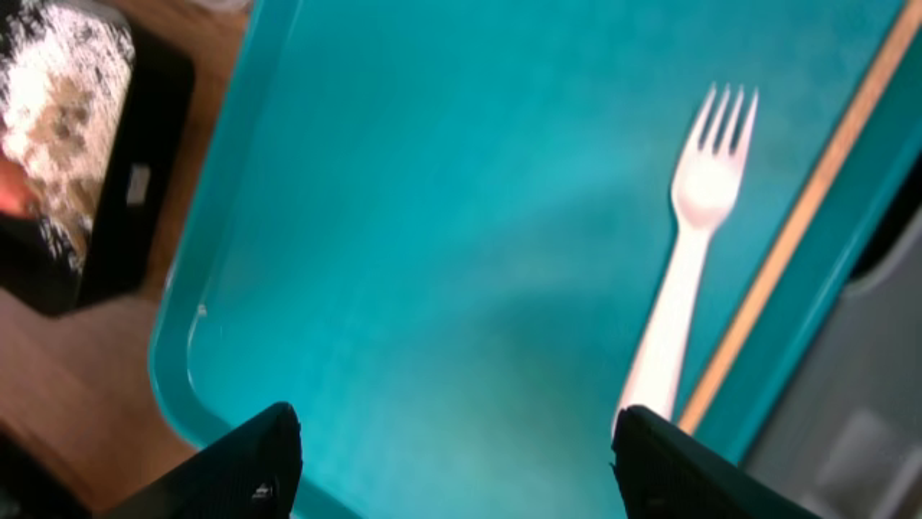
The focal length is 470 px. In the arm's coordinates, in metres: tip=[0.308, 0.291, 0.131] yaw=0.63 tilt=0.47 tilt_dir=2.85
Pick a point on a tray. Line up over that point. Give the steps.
Tray: at (424, 250)
Where the gripper would land: (541, 315)
Offset right in the image ≈ -0.061 m
Offset up in the image ≈ 0.031 m
Image right, in the arm's axes = (cos(yaw), sin(yaw)) = (cos(0.63), sin(0.63)) = (0.808, 0.589)
Image up, in the arm's axes = (-sin(yaw), cos(yaw)) = (-0.589, 0.808)
Move = offset right · image right + offset up · image up = -0.061 · (0.808, 0.589) + 0.031 · (-0.589, 0.808) = (-0.068, -0.011) m
Goal = tip + move = (0.308, 0.291) + (-0.068, -0.011) = (0.240, 0.280) m
Length of the move = √((-0.068)² + (-0.011)²) = 0.069 m
Lined up before the move (within 0.02 m)? 0.069 ≥ 0.02, so no
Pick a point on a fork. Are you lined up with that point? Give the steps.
Fork: at (709, 170)
Where the gripper would land: (541, 315)
Offset right in the image ≈ 0.070 m
Offset up in the image ≈ 0.065 m
Image right, in the arm's axes = (cos(yaw), sin(yaw)) = (cos(0.63), sin(0.63)) = (0.808, 0.589)
Image up, in the arm's axes = (-sin(yaw), cos(yaw)) = (-0.589, 0.808)
Move = offset right · image right + offset up · image up = 0.070 · (0.808, 0.589) + 0.065 · (-0.589, 0.808) = (0.018, 0.094) m
Goal = tip + move = (0.308, 0.291) + (0.018, 0.094) = (0.326, 0.385) m
Length of the move = √(0.018² + 0.094²) = 0.096 m
Lined up (within 0.02 m)? 0.096 ≥ 0.02, so no
